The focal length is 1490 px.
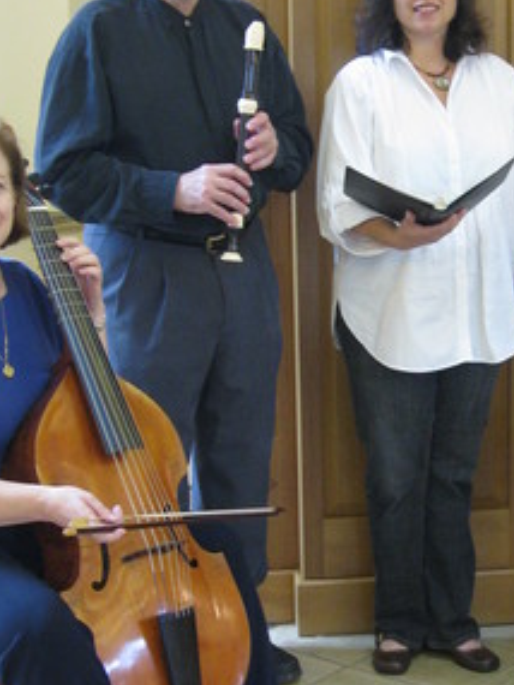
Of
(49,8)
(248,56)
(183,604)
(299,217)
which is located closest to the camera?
(183,604)

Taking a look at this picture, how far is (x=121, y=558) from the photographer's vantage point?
2407mm

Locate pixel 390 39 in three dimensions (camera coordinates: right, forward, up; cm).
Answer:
(29, 327, 67)

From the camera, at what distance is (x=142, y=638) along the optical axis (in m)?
2.36

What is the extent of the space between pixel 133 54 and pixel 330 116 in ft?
1.55

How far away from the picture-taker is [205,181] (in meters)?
2.90

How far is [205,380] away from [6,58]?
11.4 feet

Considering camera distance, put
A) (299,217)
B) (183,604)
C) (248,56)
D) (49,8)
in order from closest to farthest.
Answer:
(183,604) → (248,56) → (299,217) → (49,8)

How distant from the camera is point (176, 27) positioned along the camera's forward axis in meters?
3.07

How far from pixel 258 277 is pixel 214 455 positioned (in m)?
0.39

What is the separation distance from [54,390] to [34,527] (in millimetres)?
246

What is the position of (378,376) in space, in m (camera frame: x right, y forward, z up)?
(0.27, 3.27, -0.07)

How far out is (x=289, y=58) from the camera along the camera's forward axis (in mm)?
3481

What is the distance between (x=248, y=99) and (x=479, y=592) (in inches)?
55.9

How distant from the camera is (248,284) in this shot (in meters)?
3.09

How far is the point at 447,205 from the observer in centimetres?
308

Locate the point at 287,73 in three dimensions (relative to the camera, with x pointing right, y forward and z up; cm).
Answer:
(7, 322, 58)

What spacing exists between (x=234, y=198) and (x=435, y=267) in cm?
54

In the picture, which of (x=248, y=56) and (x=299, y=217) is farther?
(x=299, y=217)

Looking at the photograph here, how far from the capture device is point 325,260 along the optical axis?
351 cm

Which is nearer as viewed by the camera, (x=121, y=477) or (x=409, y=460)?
(x=121, y=477)

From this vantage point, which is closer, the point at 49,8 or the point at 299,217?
the point at 299,217

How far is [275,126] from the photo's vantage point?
319cm
